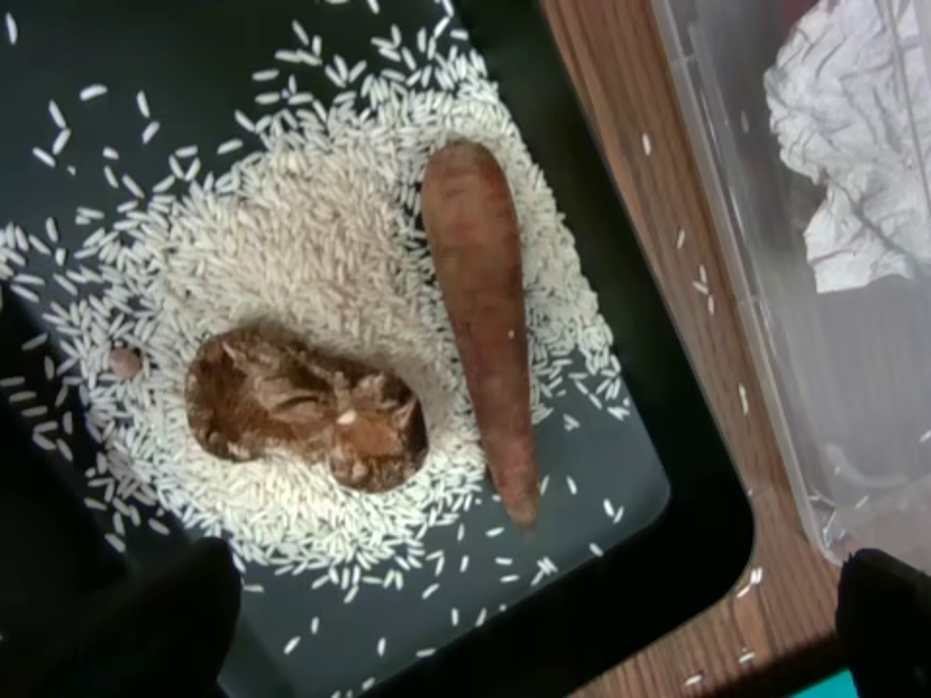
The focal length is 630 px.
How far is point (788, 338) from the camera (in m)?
0.23
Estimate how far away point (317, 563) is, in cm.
20.4
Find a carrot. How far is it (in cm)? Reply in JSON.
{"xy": [468, 202], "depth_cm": 17.3}
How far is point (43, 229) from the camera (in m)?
0.17
